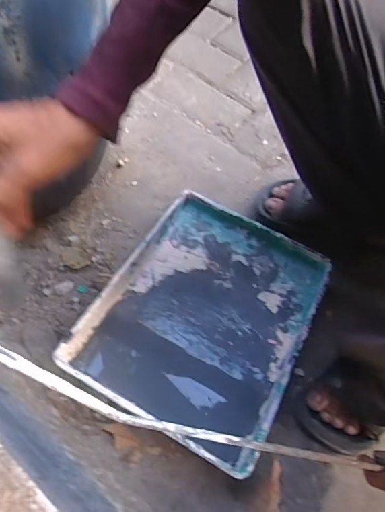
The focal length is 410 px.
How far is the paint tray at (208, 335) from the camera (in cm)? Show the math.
Endpoints: (274, 231), (150, 425)
True size ≈ 33.6 cm
Size in the image = √((274 − 150)² + (425 − 231)²) = 230 px
Depth = focal length × true size / size in the image = 410 × 33.6 / 230 = 59.9 cm
